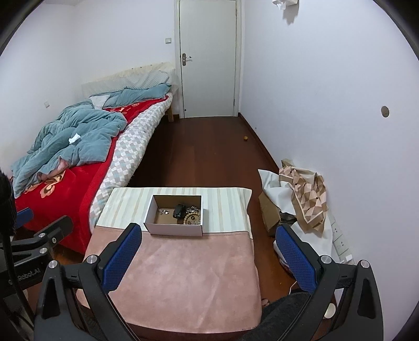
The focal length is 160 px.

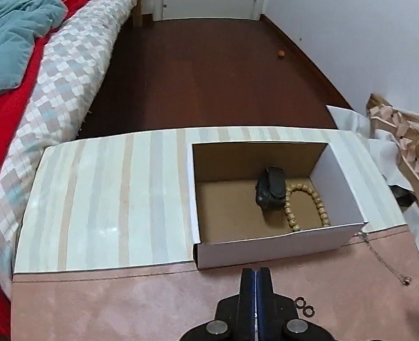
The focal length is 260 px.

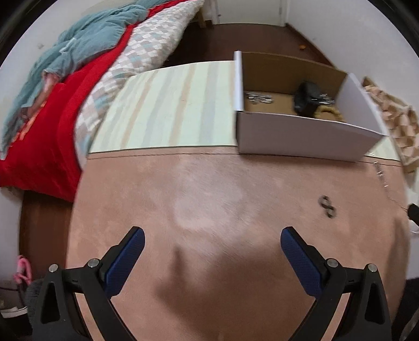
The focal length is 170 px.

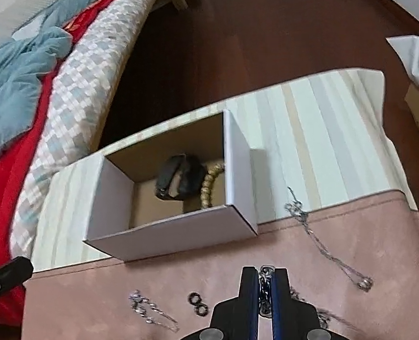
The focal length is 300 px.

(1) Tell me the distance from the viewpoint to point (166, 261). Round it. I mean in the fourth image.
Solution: 0.33 metres
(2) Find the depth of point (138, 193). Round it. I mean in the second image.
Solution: 0.33 metres
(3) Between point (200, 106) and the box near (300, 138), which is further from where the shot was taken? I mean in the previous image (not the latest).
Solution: point (200, 106)
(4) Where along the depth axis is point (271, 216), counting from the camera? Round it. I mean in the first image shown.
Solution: 0.89 metres
